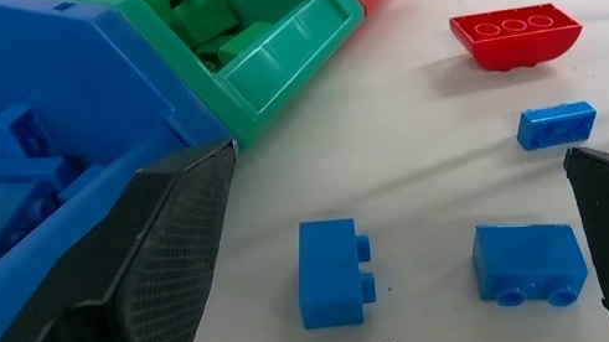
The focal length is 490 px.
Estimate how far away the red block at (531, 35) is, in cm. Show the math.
Real span ≈ 6.1 cm
Edge pixels: (464, 45), (581, 29)
Apparent span = √((581 − 464)² + (45 − 29)²) = 118 px
Depth = focal length × real span / apparent span = 490 × 6.1 / 118 = 25.3 cm
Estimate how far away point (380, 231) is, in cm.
18.2
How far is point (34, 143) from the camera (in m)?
0.194
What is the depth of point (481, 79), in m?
0.259
